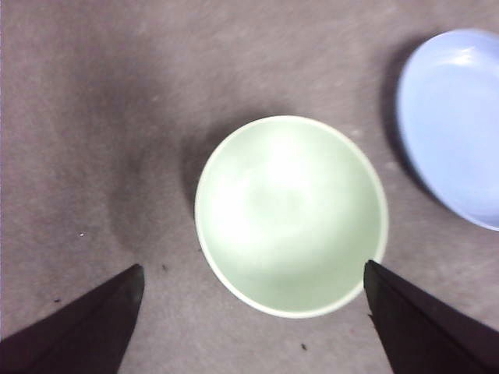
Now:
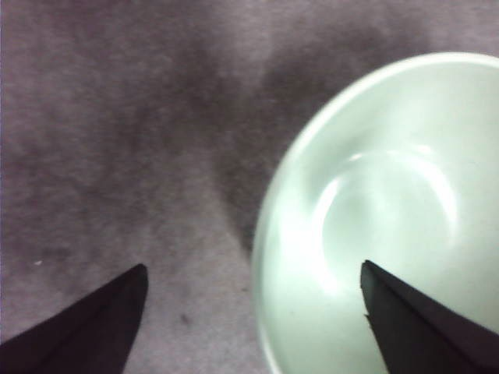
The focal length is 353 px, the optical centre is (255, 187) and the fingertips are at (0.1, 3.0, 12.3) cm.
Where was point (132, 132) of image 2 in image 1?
[136, 164]
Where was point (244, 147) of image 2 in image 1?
[196, 170]
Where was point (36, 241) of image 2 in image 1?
[81, 223]
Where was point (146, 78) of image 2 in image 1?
[144, 136]
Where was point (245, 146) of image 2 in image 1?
[197, 169]
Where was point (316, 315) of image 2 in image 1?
[238, 255]
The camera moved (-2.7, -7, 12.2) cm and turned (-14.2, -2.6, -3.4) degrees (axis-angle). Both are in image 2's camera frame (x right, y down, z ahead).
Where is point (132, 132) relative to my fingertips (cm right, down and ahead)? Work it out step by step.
In image 1: (136, 164)
Lens distortion: small
With the camera's turn undone = (136, 164) rotated by (14.2, 2.6, 3.4) degrees = (152, 67)
Parallax in y = 67 - 132 = -65 px
Pixels from centre = 67 - 187 = -120 px
Depth = (focal length * move down - pixels from centre * move ahead) / parallax = (353 * (-7) - (-120) * 12.2) / (-65) = (-2471 - (-1464)) / (-65) = -1007 / (-65) = 15.5 cm
Right of the camera = (x - centre x) * depth / focal length = (132 - 255) * 15.5 / 353 = -5.4 cm
Down from the camera = (y - centre y) * depth / focal length = (132 - 187) * 15.5 / 353 = -2.4 cm
From the fingertips = (right, down, depth) - fingertips = (-5.4, -2.4, 15.5) - (0.1, 3.0, 12.3) = (-5.5, -5.4, 3.2) cm
Would the fingertips close on that exact spot? no
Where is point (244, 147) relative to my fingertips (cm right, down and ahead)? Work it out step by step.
In image 1: (196, 170)
Lens distortion: small
With the camera's turn undone = (196, 170) rotated by (14.2, 2.6, 3.4) degrees = (214, 77)
Parallax in y = 77 - 147 = -70 px
Pixels from centre = 77 - 187 = -110 px
Depth = (focal length * move down - pixels from centre * move ahead) / parallax = (353 * (-7) - (-110) * 12.2) / (-70) = (-2471 - (-1342)) / (-70) = -1129 / (-70) = 16.1 cm
Right of the camera = (x - centre x) * depth / focal length = (244 - 255) * 16.1 / 353 = -0.5 cm
Down from the camera = (y - centre y) * depth / focal length = (147 - 187) * 16.1 / 353 = -1.8 cm
From the fingertips = (right, down, depth) - fingertips = (-0.5, -1.8, 16.1) - (0.1, 3.0, 12.3) = (-0.6, -4.8, 3.8) cm
Would the fingertips close on that exact spot? no
